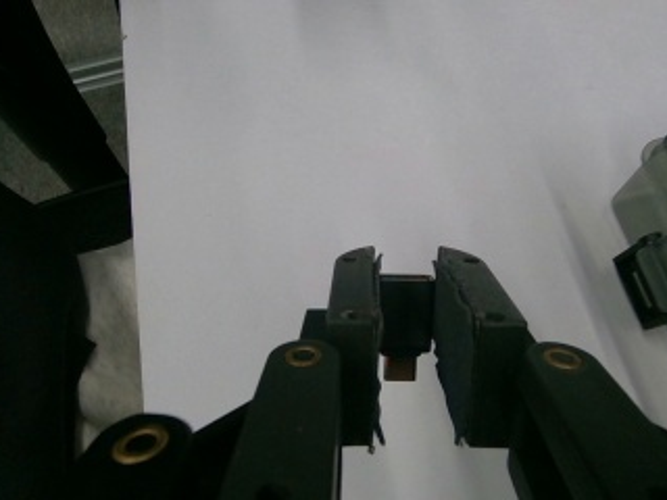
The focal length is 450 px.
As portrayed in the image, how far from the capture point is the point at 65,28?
118.2cm

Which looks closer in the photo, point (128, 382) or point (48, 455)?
point (48, 455)

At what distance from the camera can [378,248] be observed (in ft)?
0.580

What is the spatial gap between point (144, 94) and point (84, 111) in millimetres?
212

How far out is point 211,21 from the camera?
231mm

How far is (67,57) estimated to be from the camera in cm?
114.2

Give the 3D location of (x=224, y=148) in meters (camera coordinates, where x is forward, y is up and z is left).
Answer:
(0.203, 0.045, 0.048)

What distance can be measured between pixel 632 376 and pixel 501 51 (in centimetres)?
14.7

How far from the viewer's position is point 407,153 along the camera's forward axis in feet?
0.623

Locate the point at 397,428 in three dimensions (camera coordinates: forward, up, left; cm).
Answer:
(15.3, -6.1, -2.2)

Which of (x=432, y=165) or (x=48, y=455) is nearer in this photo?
(x=432, y=165)

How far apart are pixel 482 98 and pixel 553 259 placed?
0.254ft

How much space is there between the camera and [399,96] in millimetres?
201

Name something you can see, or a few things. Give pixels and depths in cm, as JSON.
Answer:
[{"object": "small black block", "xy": [405, 313], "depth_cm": 9.0}]

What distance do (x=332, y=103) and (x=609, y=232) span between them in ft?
0.416

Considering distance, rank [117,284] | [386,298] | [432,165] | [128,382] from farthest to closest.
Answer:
[117,284]
[128,382]
[432,165]
[386,298]

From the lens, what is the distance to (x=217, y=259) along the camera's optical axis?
0.185 meters

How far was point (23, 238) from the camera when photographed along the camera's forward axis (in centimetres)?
24.8
